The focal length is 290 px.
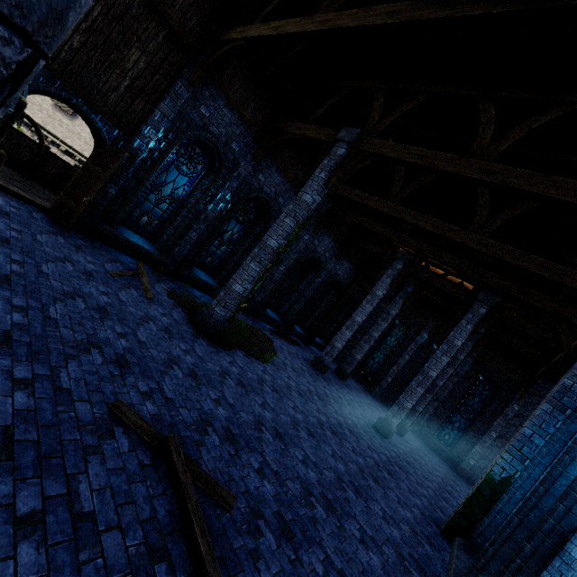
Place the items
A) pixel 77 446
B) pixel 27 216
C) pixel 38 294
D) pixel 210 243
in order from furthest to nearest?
1. pixel 210 243
2. pixel 27 216
3. pixel 38 294
4. pixel 77 446

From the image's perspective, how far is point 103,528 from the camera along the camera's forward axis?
245 centimetres

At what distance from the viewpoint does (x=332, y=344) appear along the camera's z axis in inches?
566

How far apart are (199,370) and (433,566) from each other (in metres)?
5.93

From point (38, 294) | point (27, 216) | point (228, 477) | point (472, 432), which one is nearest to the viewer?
point (228, 477)

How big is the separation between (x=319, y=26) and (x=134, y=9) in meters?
4.85

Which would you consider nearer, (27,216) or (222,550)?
(222,550)

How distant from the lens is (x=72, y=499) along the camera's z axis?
2.48m

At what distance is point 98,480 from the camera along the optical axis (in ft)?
9.04

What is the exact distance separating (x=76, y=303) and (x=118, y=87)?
5.90m

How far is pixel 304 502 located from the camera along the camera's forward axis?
4.59 metres

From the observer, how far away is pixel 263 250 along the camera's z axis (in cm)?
805

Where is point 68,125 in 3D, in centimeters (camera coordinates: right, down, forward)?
(-1706, -1259, 2233)

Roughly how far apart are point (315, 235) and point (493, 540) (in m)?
12.4

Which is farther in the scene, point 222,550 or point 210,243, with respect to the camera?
point 210,243

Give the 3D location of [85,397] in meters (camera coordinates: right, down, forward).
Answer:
(-2.46, 1.31, 3.49)

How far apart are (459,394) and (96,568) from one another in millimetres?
20036

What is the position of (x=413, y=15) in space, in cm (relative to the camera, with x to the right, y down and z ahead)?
(178, -390, 412)

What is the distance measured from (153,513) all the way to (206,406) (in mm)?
2247

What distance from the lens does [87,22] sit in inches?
257

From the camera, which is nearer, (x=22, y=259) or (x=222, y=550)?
(x=222, y=550)

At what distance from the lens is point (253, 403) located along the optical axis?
6.42m

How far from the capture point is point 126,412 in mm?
3680
